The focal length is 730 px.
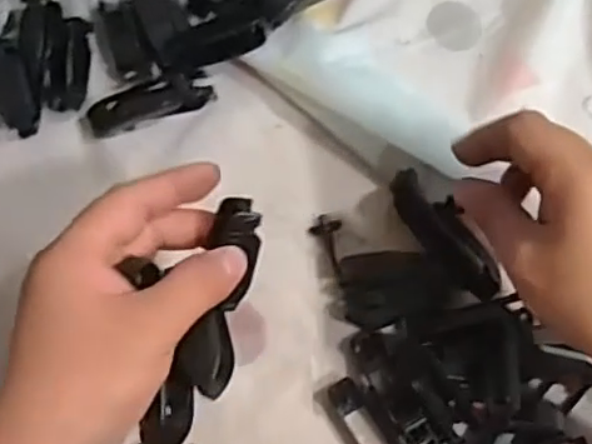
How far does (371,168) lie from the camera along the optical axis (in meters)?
0.398

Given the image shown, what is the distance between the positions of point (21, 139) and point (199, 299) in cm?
17.6

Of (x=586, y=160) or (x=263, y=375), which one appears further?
(x=263, y=375)

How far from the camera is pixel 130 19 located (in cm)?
41.1

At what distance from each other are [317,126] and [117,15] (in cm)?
11.9

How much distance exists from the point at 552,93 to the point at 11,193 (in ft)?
0.960

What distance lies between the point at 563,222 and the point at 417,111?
0.451ft

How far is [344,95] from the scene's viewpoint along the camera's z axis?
38.8cm

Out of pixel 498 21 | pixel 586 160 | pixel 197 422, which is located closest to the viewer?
pixel 586 160

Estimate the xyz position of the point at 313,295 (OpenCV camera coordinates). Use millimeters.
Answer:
(11, 39, 390)

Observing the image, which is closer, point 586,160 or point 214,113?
point 586,160

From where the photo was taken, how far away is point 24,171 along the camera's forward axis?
1.339 ft

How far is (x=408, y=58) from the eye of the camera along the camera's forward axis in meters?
0.405

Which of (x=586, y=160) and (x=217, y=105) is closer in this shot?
(x=586, y=160)

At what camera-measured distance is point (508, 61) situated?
0.402 meters

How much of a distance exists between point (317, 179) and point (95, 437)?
183mm

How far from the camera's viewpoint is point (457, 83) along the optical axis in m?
0.398

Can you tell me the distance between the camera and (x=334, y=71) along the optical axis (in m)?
0.387

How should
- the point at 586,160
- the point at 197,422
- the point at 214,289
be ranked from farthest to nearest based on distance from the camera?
the point at 197,422, the point at 214,289, the point at 586,160

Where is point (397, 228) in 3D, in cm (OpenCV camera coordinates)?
(5.5, 0.3, 39.0)

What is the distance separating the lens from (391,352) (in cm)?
36.9

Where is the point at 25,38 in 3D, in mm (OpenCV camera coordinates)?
(-135, -94, 411)

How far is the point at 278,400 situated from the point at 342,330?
0.048 meters
